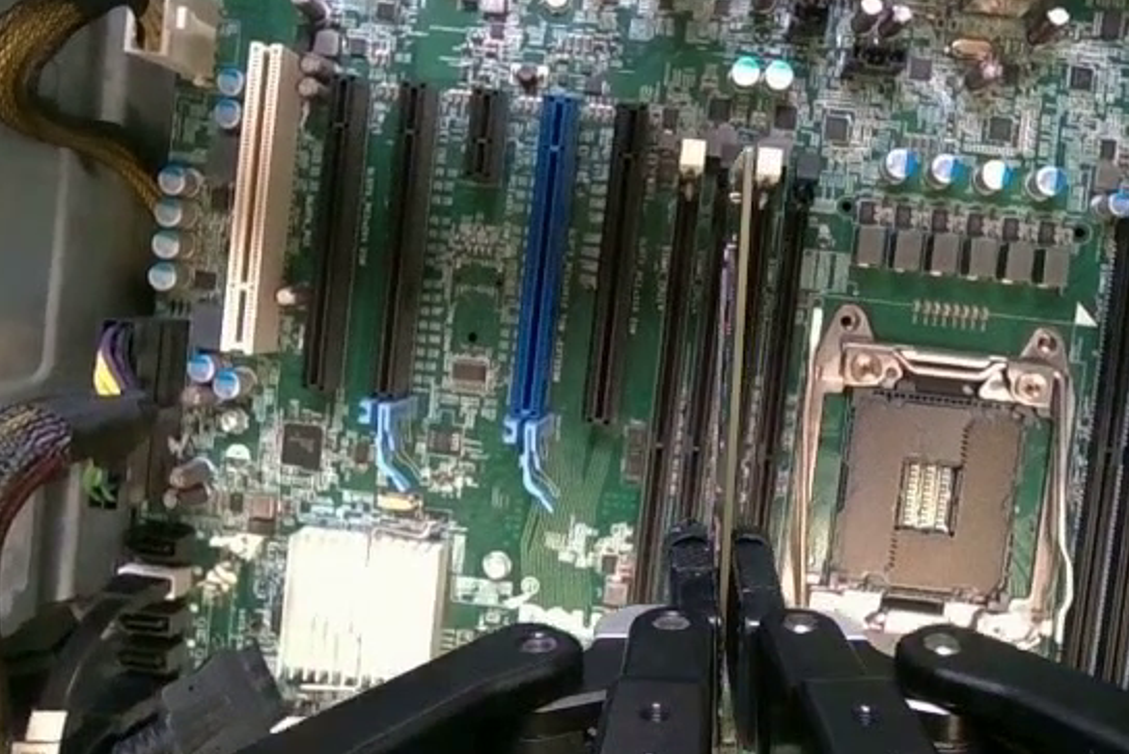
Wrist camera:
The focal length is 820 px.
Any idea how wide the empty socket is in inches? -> 1.8 inches
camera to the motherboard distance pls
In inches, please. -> 9.3 inches
